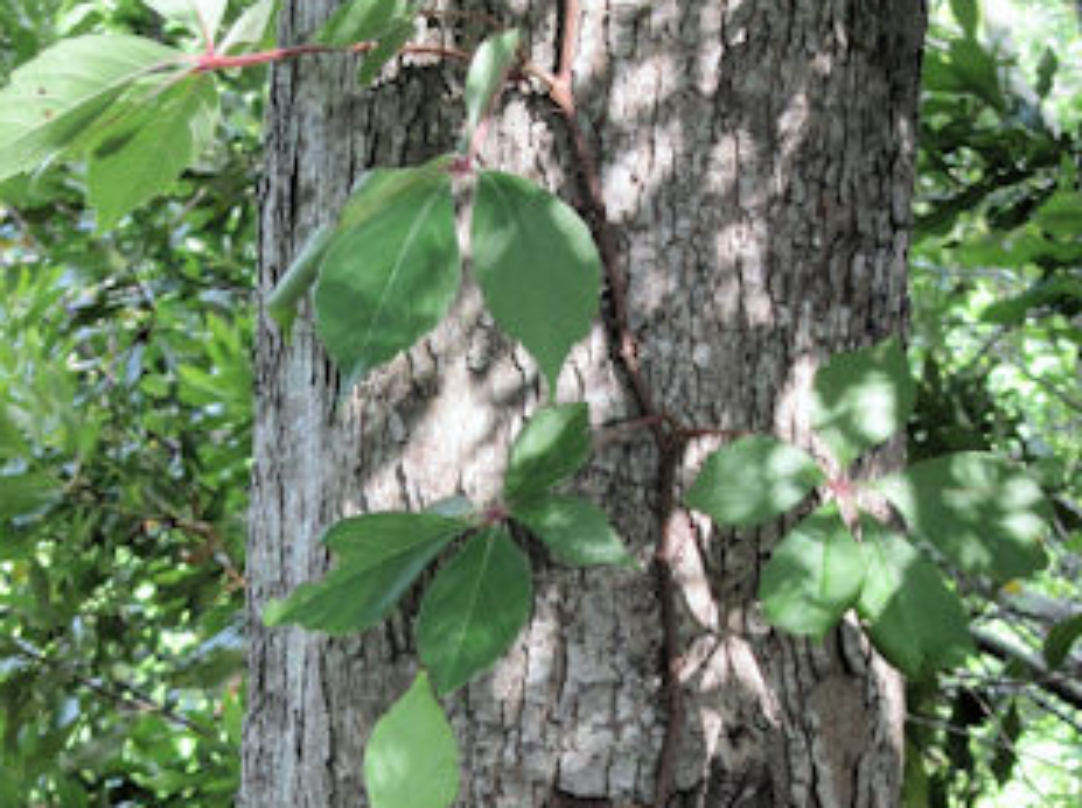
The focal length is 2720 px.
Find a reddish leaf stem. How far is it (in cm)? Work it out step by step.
Pixel: (316, 47)
Endpoints: (194, 61), (463, 50)
Apparent size = sqrt((463 - 194)^2 + (61 - 50)^2) = 269 px
Real size: about 11.1 cm
Distance = focal length * real size / apparent size = 2720 * 11.1 / 269 = 112.2 cm
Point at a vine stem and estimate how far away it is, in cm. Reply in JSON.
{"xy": [663, 575], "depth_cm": 112.5}
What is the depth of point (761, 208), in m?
1.160
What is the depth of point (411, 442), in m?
1.150
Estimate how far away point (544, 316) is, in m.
1.016
